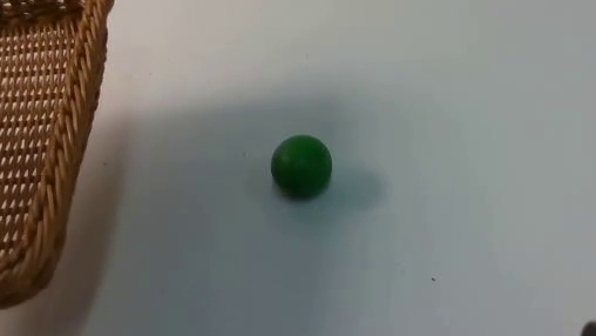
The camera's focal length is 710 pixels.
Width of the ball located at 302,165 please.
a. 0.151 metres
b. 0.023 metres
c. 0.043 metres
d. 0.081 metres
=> c
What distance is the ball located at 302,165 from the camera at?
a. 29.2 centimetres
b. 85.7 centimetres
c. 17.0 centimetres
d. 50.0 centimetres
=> d
